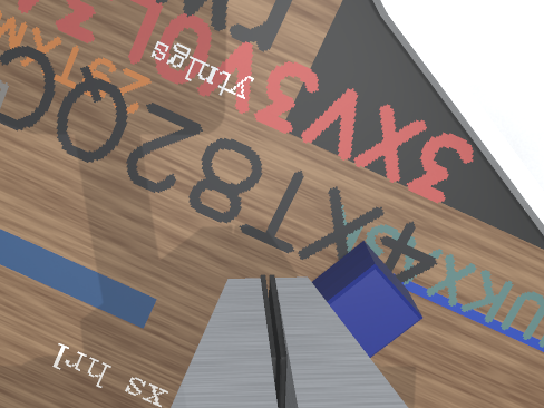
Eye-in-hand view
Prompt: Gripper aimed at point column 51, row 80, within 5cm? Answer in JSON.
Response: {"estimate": false}

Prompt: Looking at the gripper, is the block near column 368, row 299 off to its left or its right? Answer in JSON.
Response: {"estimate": "right"}

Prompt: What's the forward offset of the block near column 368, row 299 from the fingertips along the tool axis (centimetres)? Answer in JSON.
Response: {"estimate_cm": 3.2}

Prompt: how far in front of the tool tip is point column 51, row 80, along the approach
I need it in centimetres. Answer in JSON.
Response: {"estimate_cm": 8.1}

